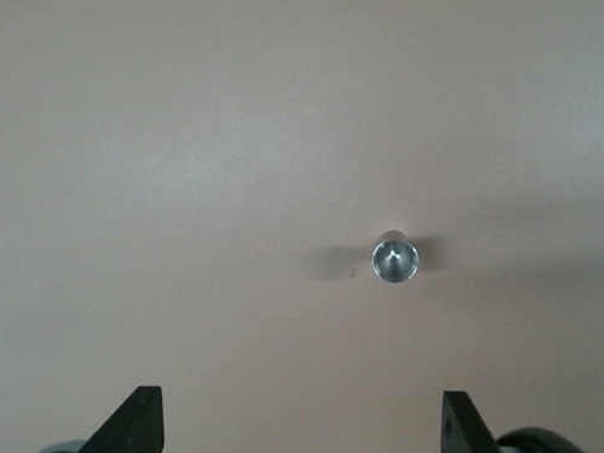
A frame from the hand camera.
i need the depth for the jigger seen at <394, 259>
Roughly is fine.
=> 51 cm
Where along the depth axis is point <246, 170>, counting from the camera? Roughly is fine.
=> 63 cm
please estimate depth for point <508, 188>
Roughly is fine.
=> 58 cm
